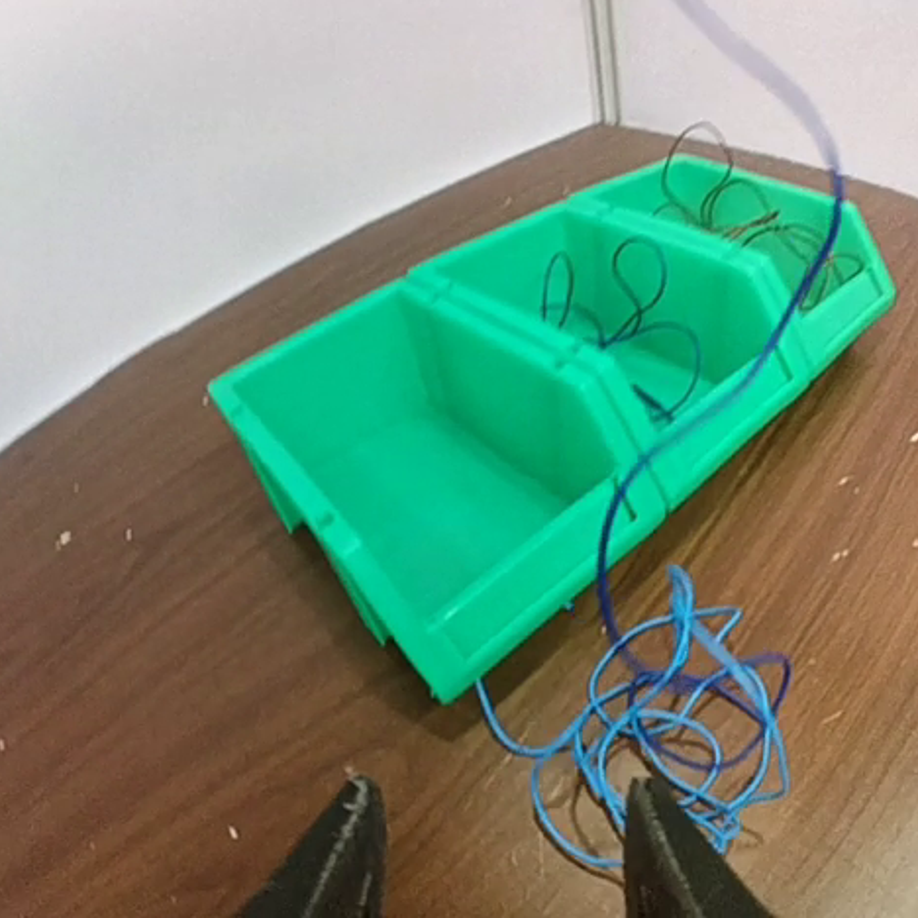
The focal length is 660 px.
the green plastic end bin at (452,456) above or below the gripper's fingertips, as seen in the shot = above
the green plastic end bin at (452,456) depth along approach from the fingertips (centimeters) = 25
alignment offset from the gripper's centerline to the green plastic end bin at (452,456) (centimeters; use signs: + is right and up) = (-3, -5)
